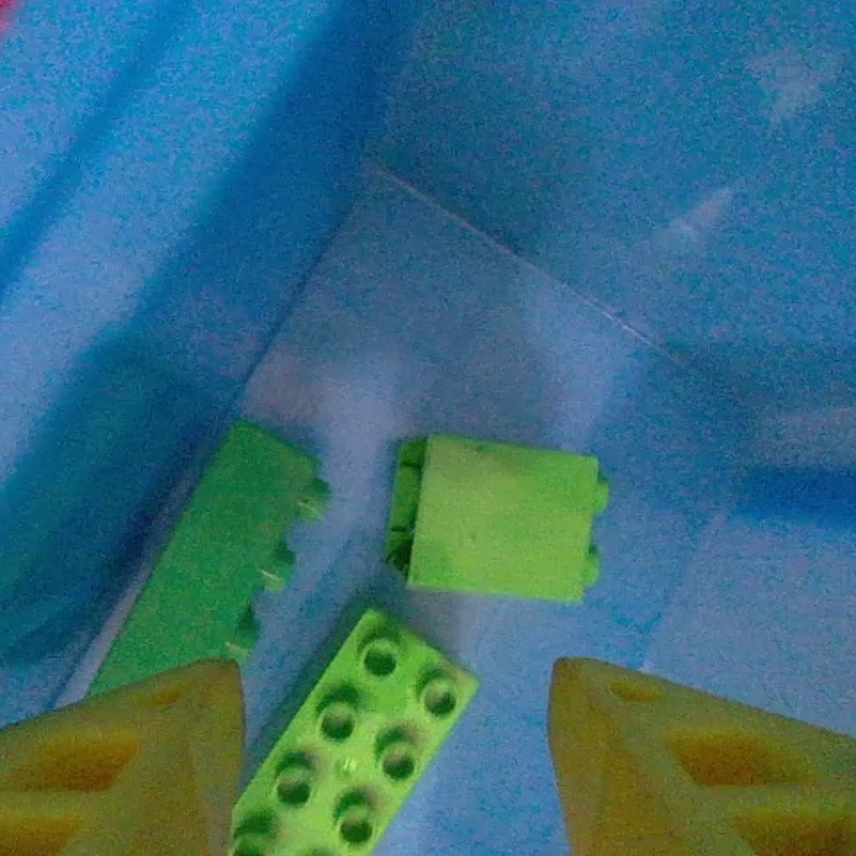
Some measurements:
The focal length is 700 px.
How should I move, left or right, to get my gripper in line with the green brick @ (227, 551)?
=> Left
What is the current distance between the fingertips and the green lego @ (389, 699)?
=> 64 millimeters
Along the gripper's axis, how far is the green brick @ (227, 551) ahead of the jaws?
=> 45 millimeters
